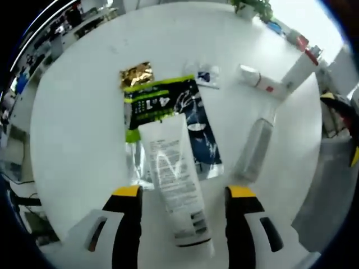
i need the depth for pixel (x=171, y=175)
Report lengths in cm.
11.8 cm or so.
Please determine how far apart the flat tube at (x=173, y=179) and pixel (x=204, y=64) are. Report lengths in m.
I'd say 0.208 m.
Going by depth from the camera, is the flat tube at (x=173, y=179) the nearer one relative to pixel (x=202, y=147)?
yes
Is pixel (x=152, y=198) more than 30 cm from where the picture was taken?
no
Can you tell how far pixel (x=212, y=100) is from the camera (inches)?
6.9 in from the camera.
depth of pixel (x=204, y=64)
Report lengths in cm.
That's 20.2 cm.
